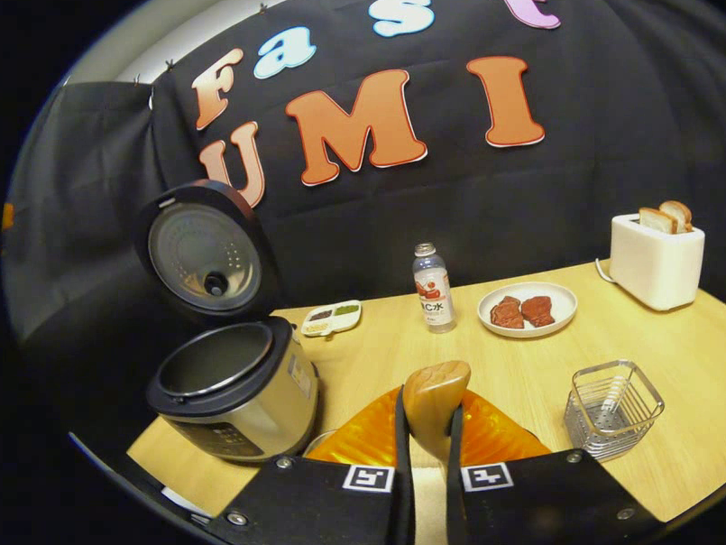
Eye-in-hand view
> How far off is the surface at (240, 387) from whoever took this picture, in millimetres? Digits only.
289
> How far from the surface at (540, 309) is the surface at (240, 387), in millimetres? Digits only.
531
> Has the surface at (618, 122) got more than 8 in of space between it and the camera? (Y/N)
Y
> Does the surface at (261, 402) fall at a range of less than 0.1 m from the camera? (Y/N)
N
